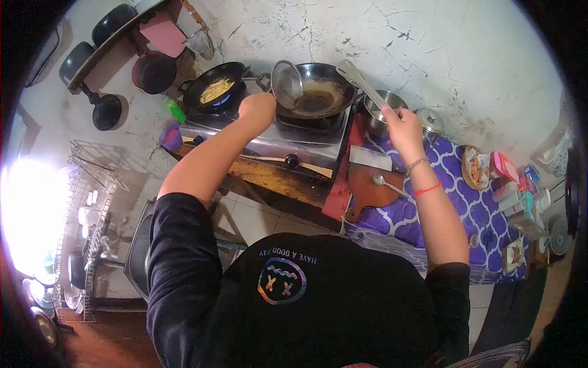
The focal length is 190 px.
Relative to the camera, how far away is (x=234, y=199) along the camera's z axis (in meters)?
1.614

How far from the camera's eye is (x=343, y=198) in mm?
603

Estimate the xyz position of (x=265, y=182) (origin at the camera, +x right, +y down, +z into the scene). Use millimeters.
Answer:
(-102, -32, 670)

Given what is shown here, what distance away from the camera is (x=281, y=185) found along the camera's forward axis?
2.164ft

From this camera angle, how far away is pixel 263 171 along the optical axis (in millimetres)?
688

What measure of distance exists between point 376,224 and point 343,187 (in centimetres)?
16.7

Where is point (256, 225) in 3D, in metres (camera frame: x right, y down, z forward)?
(-0.300, 0.278, 1.481)

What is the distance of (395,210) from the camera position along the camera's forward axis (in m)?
0.564

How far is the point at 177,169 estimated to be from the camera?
0.246 metres

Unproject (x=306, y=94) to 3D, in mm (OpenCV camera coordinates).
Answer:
(43, -339, 598)

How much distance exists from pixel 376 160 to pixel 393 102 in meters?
0.238

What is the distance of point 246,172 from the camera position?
69.7cm

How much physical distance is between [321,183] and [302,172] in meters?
0.081

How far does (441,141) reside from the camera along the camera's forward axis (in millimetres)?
623

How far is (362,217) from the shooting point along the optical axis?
57.3 centimetres
